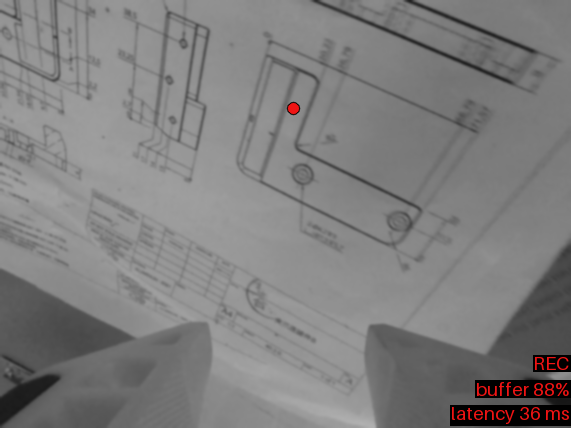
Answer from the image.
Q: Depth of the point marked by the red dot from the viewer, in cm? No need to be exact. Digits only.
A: 12
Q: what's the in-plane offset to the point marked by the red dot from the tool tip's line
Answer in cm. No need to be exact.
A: right: 0, up: 5
